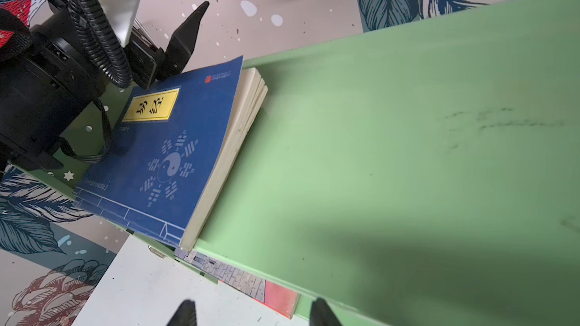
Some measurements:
Taking the navy book near x=171, y=156 as reference, does the red-and-grey book near x=268, y=291 lie to the right or left of it in the picture?
Right.

Going by the picture alone, is the navy book near x=171, y=156 up or down from the red-and-grey book near x=268, y=291? One word.
Up.

